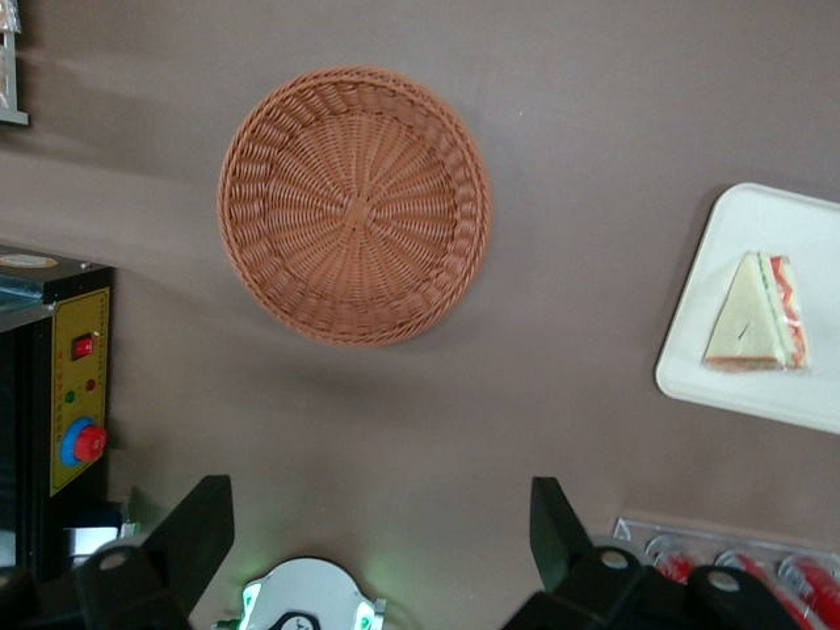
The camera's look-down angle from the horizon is 76 deg.
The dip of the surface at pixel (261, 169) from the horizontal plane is 50 deg.
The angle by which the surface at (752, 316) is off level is 87 deg.
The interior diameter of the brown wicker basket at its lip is 27.6 centimeters.
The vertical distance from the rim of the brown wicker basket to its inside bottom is 4.4 centimeters.
